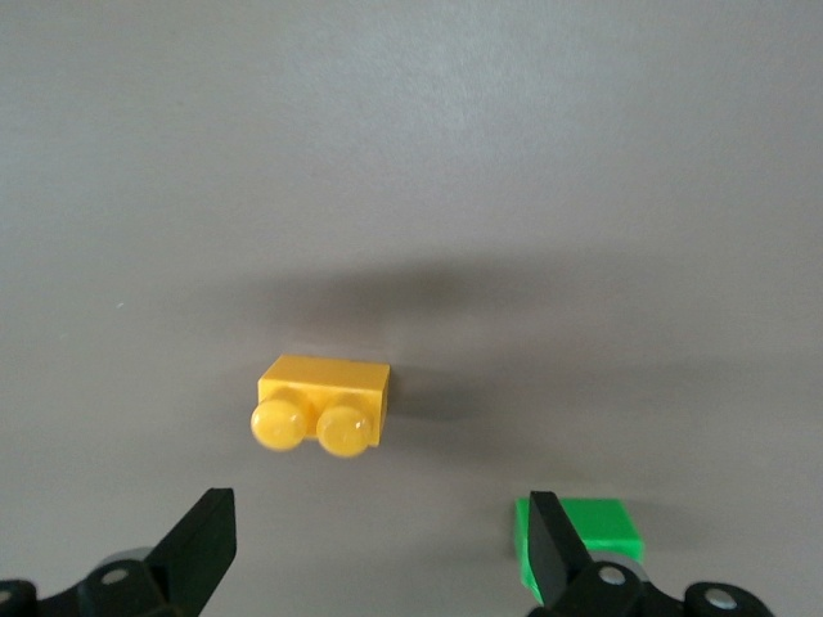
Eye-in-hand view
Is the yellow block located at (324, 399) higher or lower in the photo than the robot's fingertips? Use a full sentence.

The yellow block located at (324, 399) is higher in the photo.

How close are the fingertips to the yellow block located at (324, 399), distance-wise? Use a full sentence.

The distance from the fingertips to the yellow block located at (324, 399) is 89 mm.

